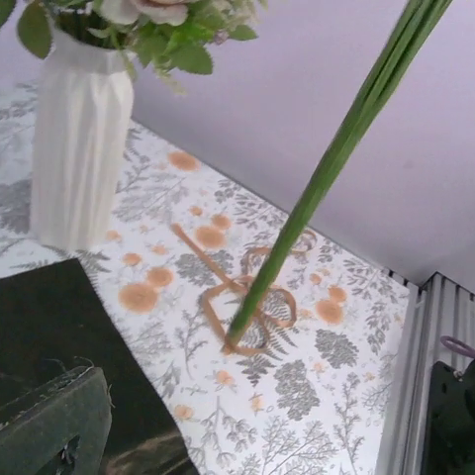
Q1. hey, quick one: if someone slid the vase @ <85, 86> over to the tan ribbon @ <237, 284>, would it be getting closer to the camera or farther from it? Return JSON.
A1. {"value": "farther"}

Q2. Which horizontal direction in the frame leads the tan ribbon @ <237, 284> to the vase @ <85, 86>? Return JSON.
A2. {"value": "left"}

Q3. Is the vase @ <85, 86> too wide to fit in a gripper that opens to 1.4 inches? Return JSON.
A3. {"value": true}

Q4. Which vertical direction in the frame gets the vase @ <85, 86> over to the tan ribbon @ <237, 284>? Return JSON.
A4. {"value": "down"}

